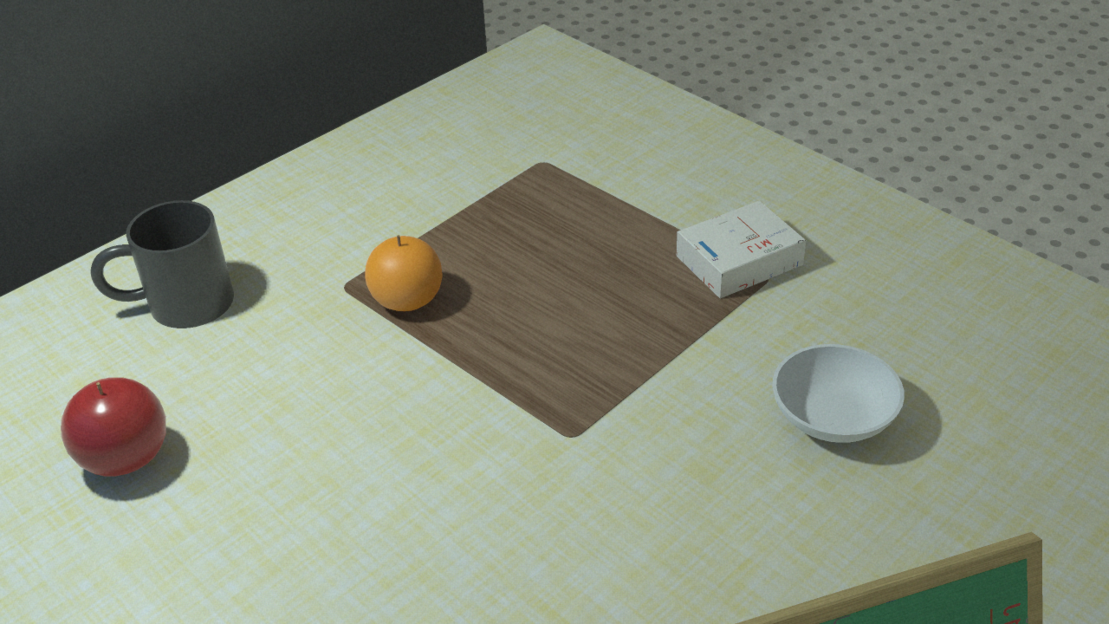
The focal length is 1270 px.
Prompt: Calculate the distance from the box at pixel (740, 249) to the bowl at pixel (838, 393). Reply in plain English.
Response: Just about 16.3 cm.

Prompt: Where along the depth axis is the point at (166, 79), counting from the camera? Reply in plain English.
Response: The depth is 126.8 cm.

Prompt: Does the bowl at pixel (838, 393) sit beyond the 40 cm mark from the camera? Reply YES or NO.
Response: YES.

Prompt: Please report the distance between the lens and the point at (827, 615). Reply in plain English.
Response: That's 60.3 cm.

